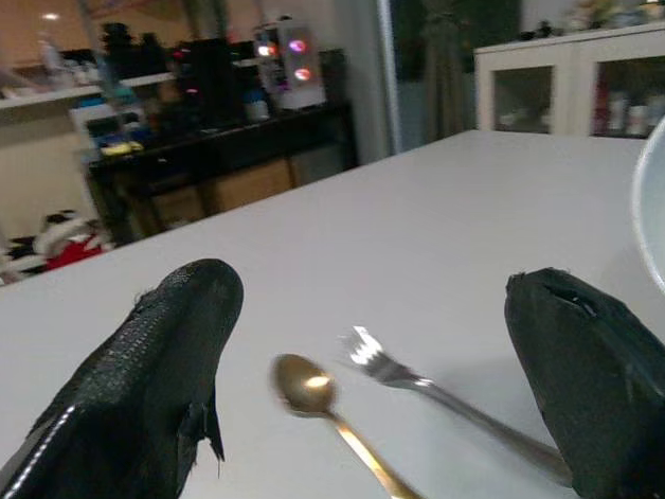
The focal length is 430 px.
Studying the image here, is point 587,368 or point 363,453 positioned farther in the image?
point 363,453

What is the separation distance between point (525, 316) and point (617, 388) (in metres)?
0.028

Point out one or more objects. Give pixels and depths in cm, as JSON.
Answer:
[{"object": "spoon", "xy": [304, 387], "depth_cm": 29.4}]

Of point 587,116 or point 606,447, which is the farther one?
point 587,116

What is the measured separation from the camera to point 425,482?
23.2cm

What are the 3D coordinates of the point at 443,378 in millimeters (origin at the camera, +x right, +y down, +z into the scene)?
(77, 91, 304)

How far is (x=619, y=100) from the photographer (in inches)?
44.80

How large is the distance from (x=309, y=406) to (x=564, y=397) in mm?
229

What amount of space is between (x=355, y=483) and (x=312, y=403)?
2.40 inches

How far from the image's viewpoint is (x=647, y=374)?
0.061 m

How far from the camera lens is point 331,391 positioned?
11.57 inches

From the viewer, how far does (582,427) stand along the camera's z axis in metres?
0.073

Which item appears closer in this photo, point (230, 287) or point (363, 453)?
point (230, 287)

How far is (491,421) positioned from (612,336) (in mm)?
216

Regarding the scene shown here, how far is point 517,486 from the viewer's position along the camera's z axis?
0.220m

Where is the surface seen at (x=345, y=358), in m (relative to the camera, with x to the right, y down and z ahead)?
(0.010, 0.085, 0.339)

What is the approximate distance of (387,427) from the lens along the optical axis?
271 millimetres

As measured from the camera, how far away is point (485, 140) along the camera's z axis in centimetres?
93.3
